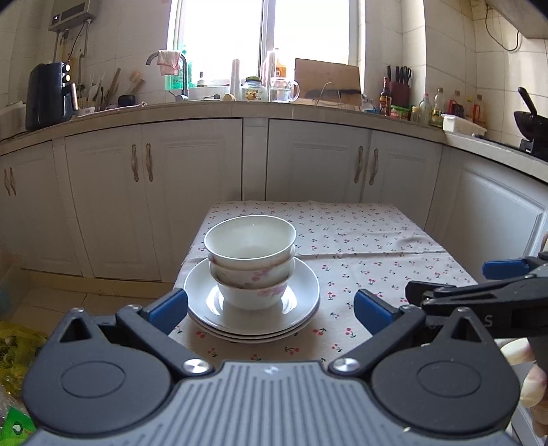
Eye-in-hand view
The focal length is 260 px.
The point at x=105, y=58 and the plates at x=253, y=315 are 1.558 m apart.
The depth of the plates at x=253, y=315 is 0.306 m.
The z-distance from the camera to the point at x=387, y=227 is 0.605 m.
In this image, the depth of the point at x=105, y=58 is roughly 0.964 m.
